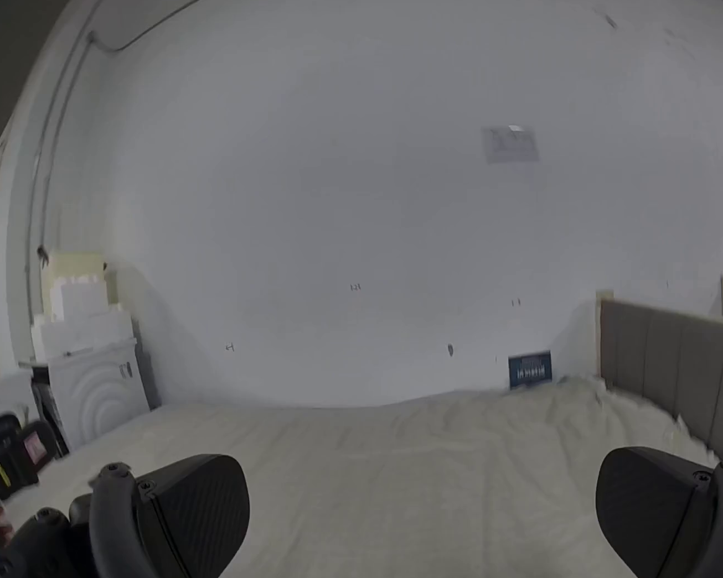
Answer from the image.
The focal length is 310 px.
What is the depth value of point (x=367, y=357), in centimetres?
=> 124.5
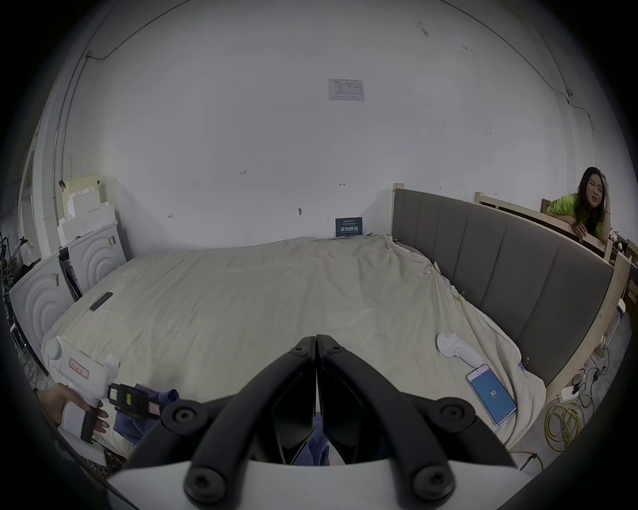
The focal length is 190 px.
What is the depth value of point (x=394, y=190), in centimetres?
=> 108.8
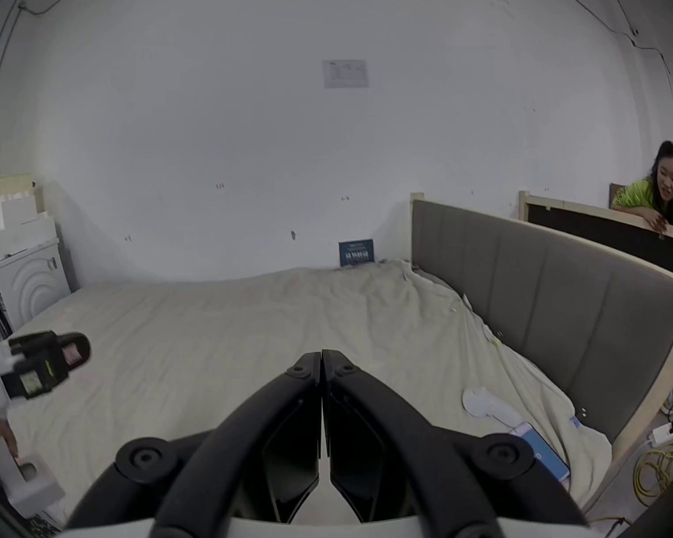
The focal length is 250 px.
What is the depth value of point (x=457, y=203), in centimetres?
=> 129.5
